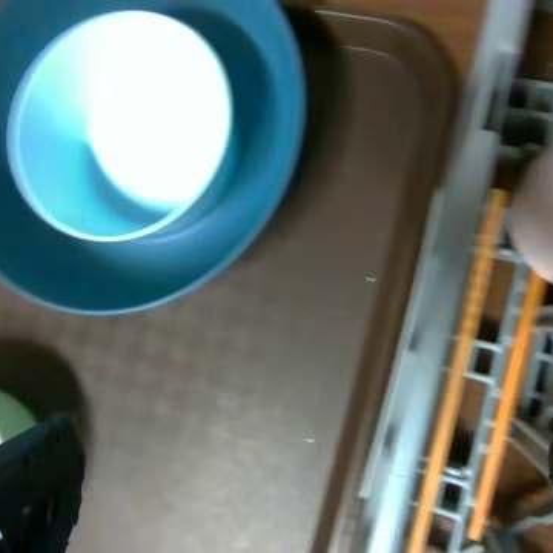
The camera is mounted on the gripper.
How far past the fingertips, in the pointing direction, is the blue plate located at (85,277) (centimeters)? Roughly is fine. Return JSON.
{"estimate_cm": 18}
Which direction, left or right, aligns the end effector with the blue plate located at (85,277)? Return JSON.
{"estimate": "left"}
